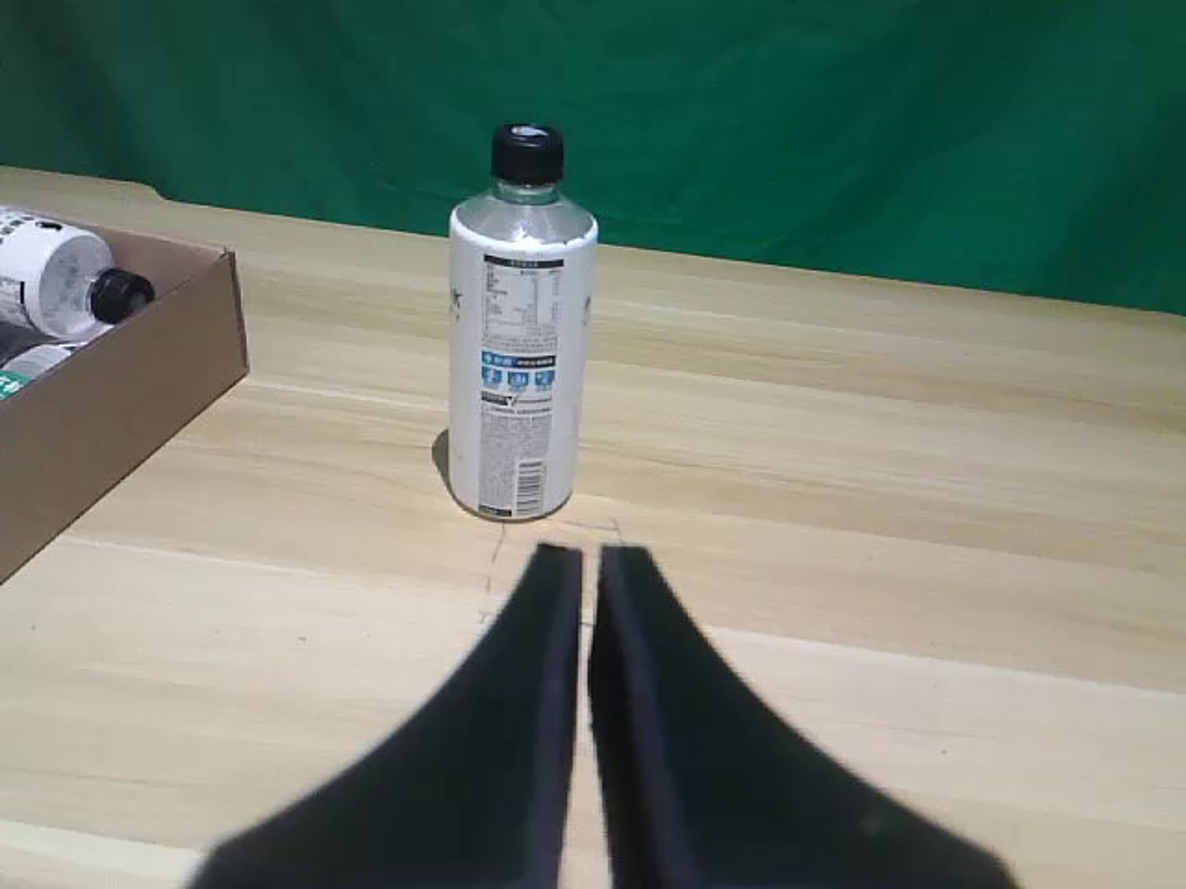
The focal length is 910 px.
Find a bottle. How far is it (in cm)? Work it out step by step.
Location: (521, 352)
Edges: (514, 521), (526, 125)
Span in pixels = √((526 - 514)² + (521 - 125)²) = 396 px
True span ≈ 19.0 cm
Depth = focal length × true span / span in pixels = 910 × 19.0 / 396 = 43.7 cm
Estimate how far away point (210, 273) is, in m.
0.490
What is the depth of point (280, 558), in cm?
42.5
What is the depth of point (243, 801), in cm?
32.5
